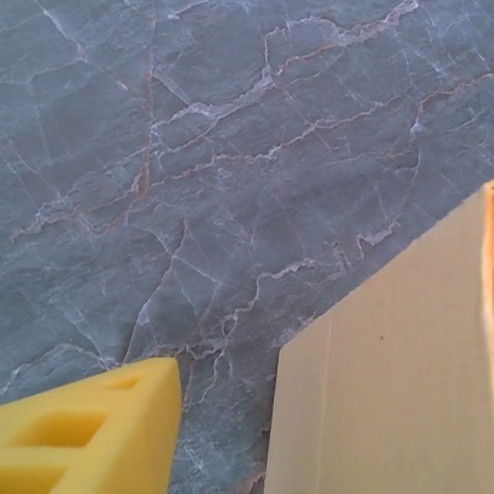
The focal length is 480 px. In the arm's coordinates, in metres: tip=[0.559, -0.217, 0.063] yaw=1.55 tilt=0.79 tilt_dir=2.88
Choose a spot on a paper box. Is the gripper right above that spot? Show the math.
Paper box: at (436, 372)
Spot straight below the gripper: (243, 373)
Gap right in the image ~ 0.015 m
Gap up in the image ~ 0.002 m
Image right, in the arm's axes = (cos(yaw), sin(yaw)) = (cos(1.55), sin(1.55)) = (0.021, 1.000)
Image up, in the arm's axes = (-sin(yaw), cos(yaw)) = (-1.000, 0.021)
Move = gap right * image right + gap up * image up = 0.015 * (0.021, 1.000) + 0.002 * (-1.000, 0.021) = (-0.002, 0.015) m
Target = tip + move = (0.559, -0.217) + (-0.002, 0.015) = (0.557, -0.202) m
Length of the move = sqrt((-0.002)**2 + 0.015**2) = 0.015 m
Lined up (within 0.02 m)? 0.015 < 0.02, so yes
